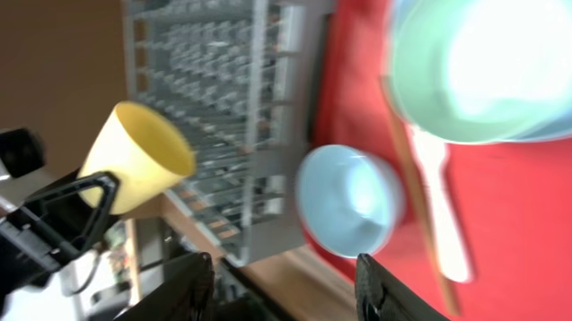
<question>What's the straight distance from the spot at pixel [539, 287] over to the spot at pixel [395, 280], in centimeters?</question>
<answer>I get 23.3 cm.</answer>
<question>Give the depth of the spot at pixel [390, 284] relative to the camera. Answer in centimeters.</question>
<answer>Approximately 7.0 cm.</answer>
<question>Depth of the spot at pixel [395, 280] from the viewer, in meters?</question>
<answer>Approximately 0.073 m.</answer>
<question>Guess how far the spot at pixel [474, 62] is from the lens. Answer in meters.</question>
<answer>Roughly 0.229 m from the viewpoint.</answer>
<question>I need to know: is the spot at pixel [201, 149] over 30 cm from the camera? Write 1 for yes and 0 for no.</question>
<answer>1</answer>
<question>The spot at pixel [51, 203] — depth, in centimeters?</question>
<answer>Estimated at 22.3 cm.</answer>
